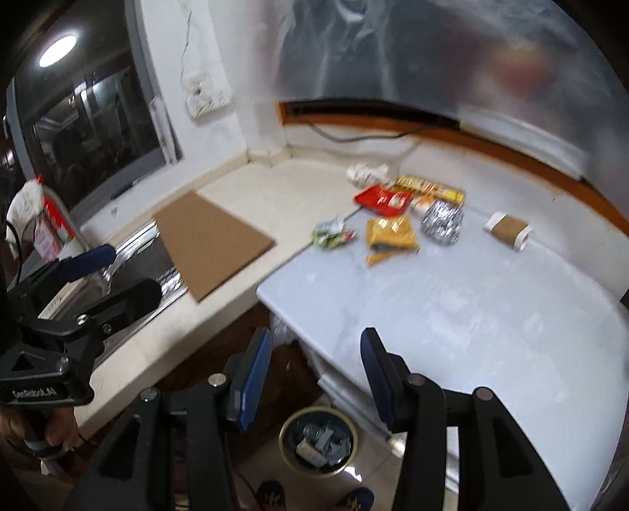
[request] Can you measure the surface at (487, 100) to the red packet at (383, 199), in millimeters?
[reply] 272 millimetres
[request] How far does the camera sit from the red packet at (383, 199), in millimeters?
[reply] 430 millimetres
[request] So how far away from us is the floor at (378, 466) in this picture, in millimeters?
[reply] 649 millimetres
[request] Is the surface at (397, 170) in excess of 1000 millimetres from the lens?
[reply] no
[request] Which is at less depth: the surface at (308, 244) or the surface at (486, 287)?
[reply] the surface at (486, 287)
